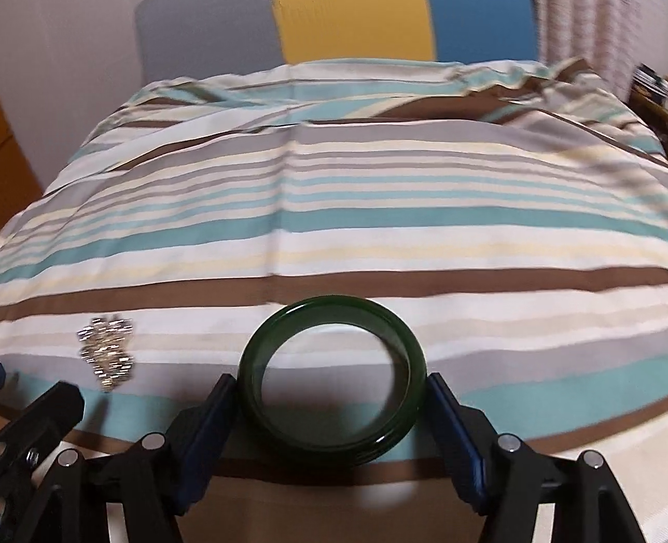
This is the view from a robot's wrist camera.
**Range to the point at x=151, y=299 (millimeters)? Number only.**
157

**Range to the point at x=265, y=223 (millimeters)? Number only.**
187

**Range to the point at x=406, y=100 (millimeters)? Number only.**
308

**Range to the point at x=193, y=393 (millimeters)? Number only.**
121

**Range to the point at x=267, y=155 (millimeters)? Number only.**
241

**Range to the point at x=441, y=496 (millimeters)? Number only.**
85

